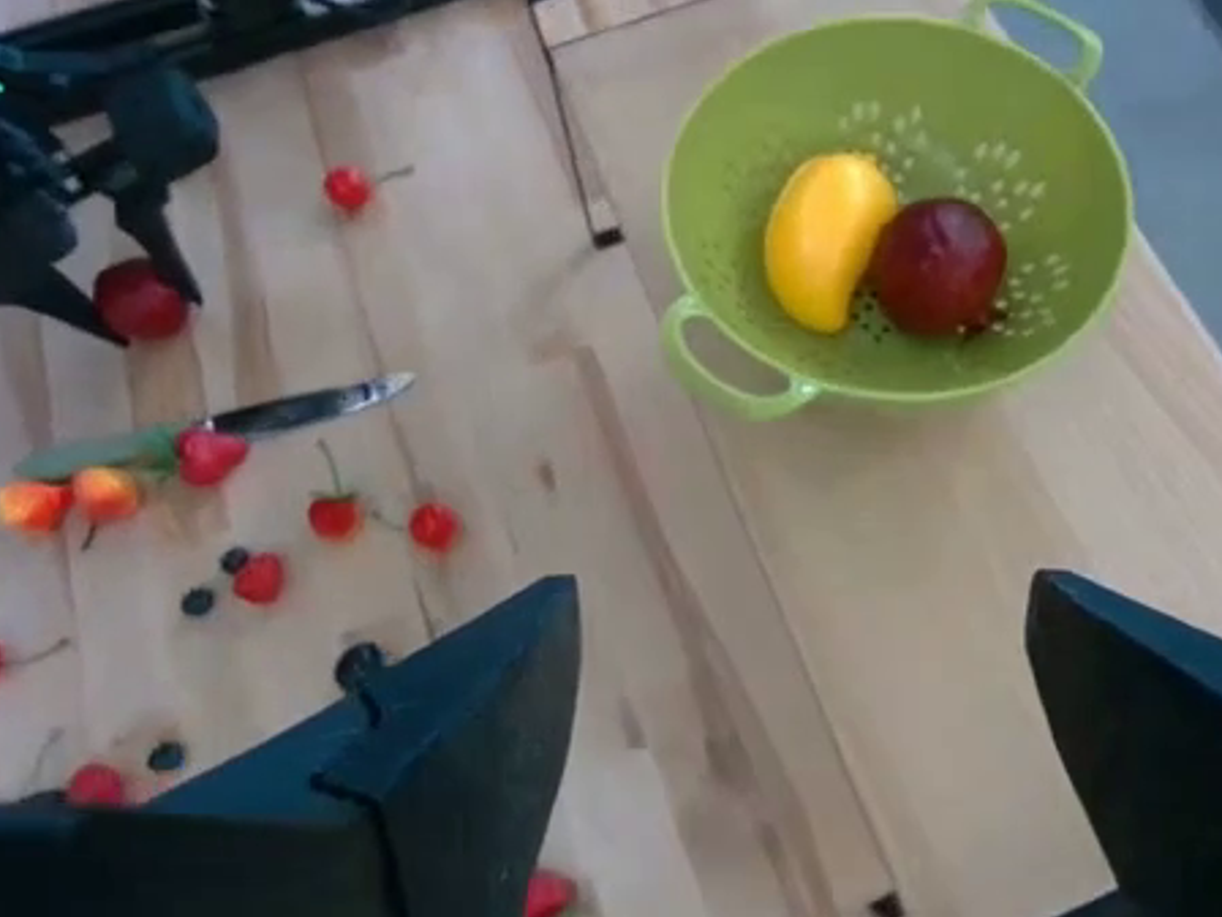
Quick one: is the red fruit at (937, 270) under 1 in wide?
no

